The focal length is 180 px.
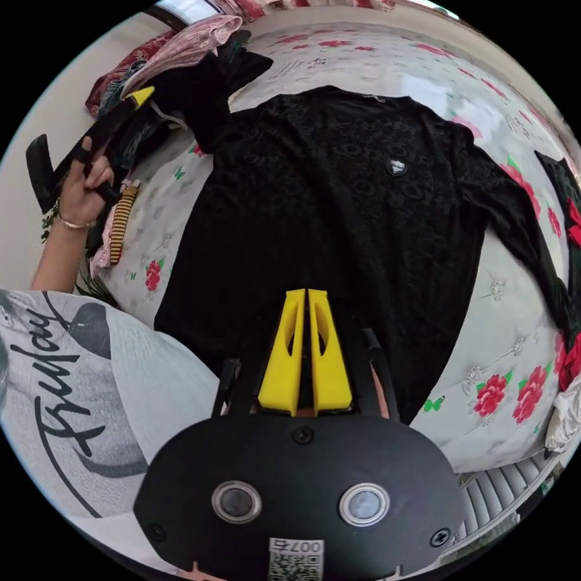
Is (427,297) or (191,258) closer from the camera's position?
(427,297)

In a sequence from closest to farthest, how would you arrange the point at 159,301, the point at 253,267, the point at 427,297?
the point at 427,297
the point at 253,267
the point at 159,301

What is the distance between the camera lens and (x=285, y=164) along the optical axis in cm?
37.3

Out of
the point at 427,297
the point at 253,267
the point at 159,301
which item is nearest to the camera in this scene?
the point at 427,297

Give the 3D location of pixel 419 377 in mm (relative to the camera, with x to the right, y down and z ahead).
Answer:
(251, 167, 270)

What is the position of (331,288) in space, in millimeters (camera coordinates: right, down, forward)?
(77, -4, 330)

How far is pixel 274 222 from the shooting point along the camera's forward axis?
37.2 centimetres

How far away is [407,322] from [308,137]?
487 mm

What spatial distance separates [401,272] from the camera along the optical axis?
0.961 ft

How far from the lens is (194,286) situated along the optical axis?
0.430m

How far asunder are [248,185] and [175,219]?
30.3 centimetres

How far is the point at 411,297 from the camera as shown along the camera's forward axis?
28.6 cm

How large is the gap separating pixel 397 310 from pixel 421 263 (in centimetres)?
10.1

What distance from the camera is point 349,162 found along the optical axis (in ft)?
1.083

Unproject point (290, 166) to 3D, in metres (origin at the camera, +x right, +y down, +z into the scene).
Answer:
(-0.001, -0.294, 0.369)

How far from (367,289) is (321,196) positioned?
21.2 centimetres

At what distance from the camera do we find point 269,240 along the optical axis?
0.374m

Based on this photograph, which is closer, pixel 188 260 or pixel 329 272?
pixel 329 272

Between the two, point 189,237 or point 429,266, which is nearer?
point 429,266

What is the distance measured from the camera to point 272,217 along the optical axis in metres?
0.373

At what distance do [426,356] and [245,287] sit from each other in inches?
15.63

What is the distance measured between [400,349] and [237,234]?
0.424 meters

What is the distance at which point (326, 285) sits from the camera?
13.13 inches
